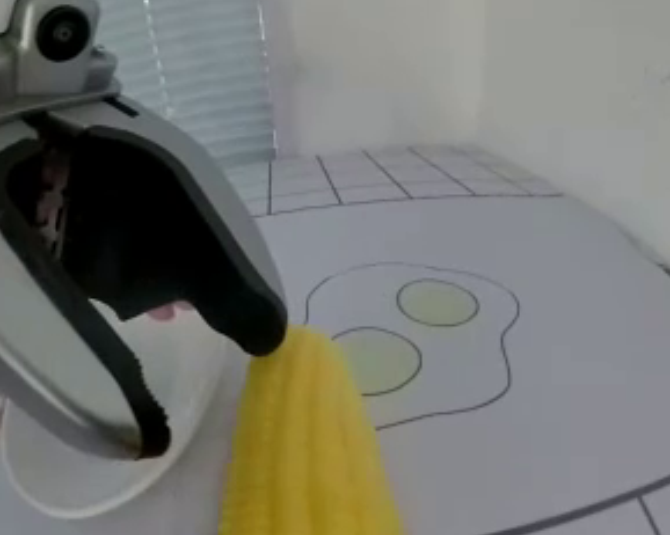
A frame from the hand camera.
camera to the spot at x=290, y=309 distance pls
About 20.5 centimetres.
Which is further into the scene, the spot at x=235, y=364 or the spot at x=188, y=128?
The spot at x=188, y=128.
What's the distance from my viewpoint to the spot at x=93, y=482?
About 9.8 centimetres.
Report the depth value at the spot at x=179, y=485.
About 10.8 centimetres.
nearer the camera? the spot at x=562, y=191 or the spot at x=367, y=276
The spot at x=367, y=276.
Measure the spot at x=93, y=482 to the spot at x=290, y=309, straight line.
About 13.7 centimetres.
